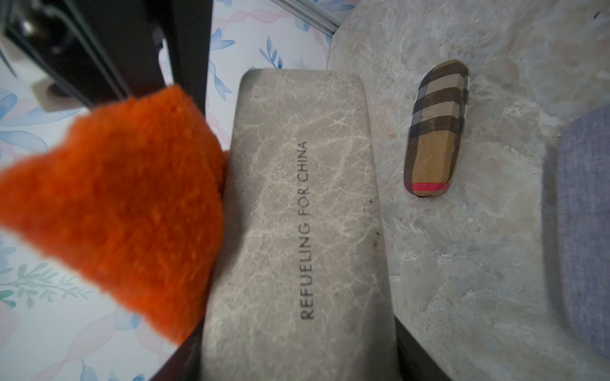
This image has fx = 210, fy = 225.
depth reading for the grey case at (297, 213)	8.2 centimetres
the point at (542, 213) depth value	19.2 centimetres
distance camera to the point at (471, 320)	22.3 centimetres
